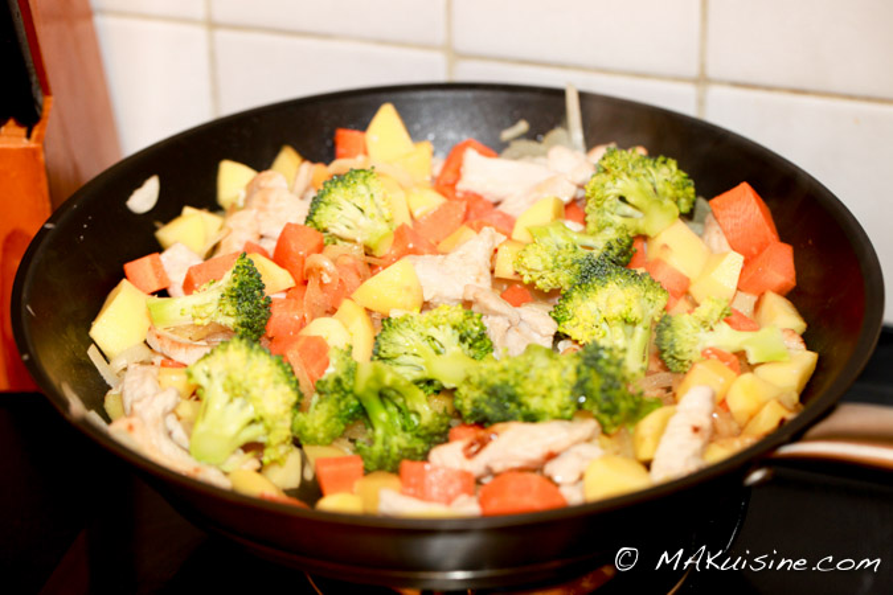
How far away from the viewer does the broccoli floret at column 713, row 335 sit?
(A) 132 centimetres
(B) 230 centimetres
(C) 76 centimetres
(D) 43 centimetres
D
camera to the cooked meat piece at column 512, row 446 distance pls
(A) 67 centimetres
(B) 39 centimetres
(C) 13 centimetres
(D) 22 centimetres
B
Farther one, the green broccoli stem at column 184, row 308 or the orange object at column 519, row 493?
(A) the green broccoli stem
(B) the orange object
A
Need the camera-distance difference: the surface at column 214, row 77 minus the surface at column 823, row 254.
(A) 31 centimetres
(B) 16 centimetres
B
Pick the nearer of the surface at column 848, row 426 and the diced potato at column 121, row 320.
(A) the surface at column 848, row 426
(B) the diced potato at column 121, row 320
A
I'd like the distance from the camera to the surface at column 824, row 1.
(A) 69 centimetres
(B) 49 centimetres
B
